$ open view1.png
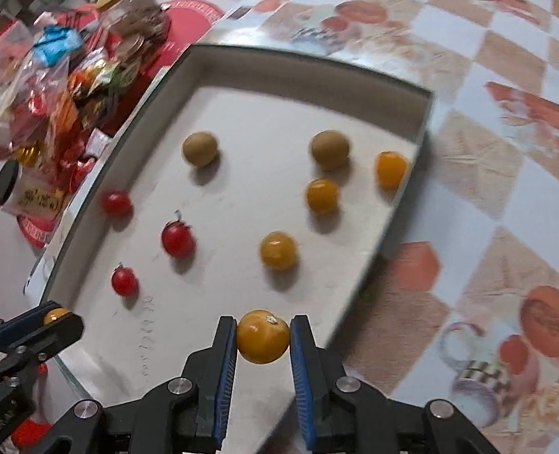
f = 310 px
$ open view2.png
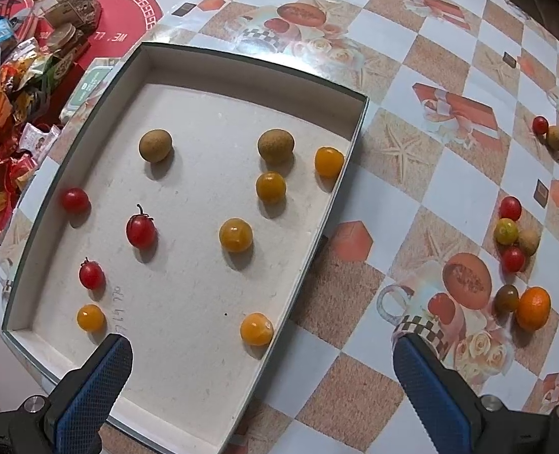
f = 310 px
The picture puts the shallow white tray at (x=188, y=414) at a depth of 19.6 centimeters.
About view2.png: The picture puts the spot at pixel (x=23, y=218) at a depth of 23.8 centimeters.
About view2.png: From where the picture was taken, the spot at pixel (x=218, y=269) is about 21.9 centimeters away.
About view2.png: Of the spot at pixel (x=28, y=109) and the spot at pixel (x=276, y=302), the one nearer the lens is the spot at pixel (x=276, y=302).
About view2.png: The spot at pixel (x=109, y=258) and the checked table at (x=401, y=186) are 24.0 centimeters apart.
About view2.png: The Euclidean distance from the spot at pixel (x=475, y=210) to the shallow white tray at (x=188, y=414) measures 28.4 centimeters.
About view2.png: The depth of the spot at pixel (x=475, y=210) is 22.9 centimeters.
